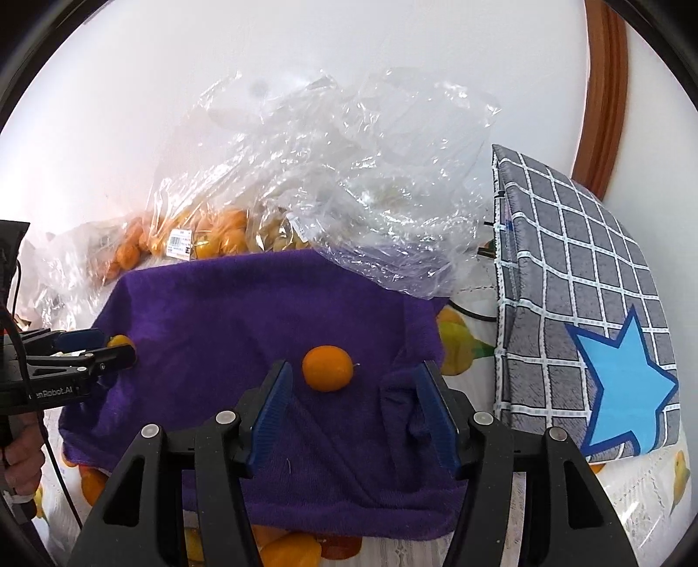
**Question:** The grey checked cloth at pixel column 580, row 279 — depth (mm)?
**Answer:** 190

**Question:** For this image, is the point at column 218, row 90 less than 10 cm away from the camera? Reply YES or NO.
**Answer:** NO.

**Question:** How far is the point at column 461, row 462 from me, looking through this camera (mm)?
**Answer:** 62

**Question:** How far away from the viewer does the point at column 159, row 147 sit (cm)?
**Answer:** 28.2

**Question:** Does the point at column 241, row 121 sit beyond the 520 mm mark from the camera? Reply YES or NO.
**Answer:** NO.

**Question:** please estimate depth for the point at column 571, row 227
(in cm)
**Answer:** 20.8

